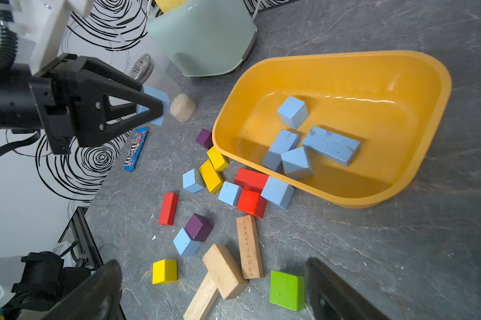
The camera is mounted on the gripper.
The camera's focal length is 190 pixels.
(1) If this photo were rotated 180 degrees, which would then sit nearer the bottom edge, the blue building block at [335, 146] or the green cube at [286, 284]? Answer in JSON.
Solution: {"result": "the blue building block"}
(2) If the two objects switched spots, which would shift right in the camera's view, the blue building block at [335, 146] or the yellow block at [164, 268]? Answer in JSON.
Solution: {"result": "the yellow block"}
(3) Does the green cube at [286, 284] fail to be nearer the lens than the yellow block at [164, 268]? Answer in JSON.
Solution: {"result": "no"}
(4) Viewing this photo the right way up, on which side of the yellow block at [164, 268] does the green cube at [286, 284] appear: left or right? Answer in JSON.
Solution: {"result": "right"}
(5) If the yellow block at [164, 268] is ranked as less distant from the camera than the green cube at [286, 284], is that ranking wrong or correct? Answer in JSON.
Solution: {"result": "wrong"}
